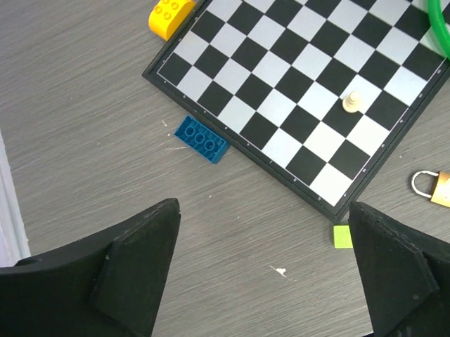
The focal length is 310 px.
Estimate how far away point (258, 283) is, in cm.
36.7
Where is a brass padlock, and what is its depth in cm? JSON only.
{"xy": [447, 196], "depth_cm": 33.8}
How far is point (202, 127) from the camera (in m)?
0.385
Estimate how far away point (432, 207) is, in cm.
34.9
